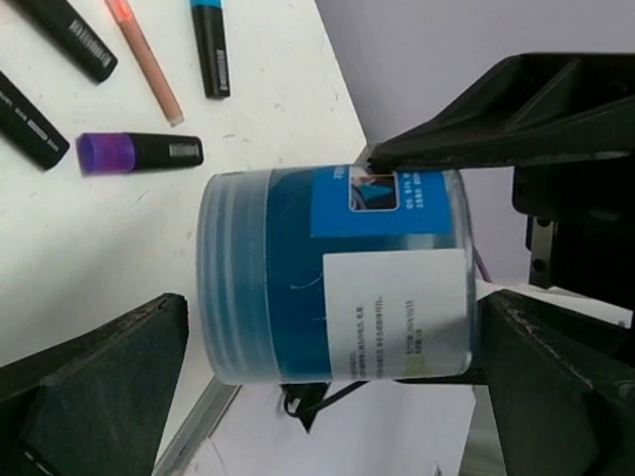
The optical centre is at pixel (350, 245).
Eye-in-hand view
What translation vector, in centimeters, points from the camera to the white label? Axes: x right, y forward, z up. (1.2, 13.8, -2.0)
Hey, could you tell me where the blue jar sits relative to the gripper camera? Give me x, y, z in centimeters, with the axes defined as x right, y forward, z up. (-0.3, 13.5, -0.6)
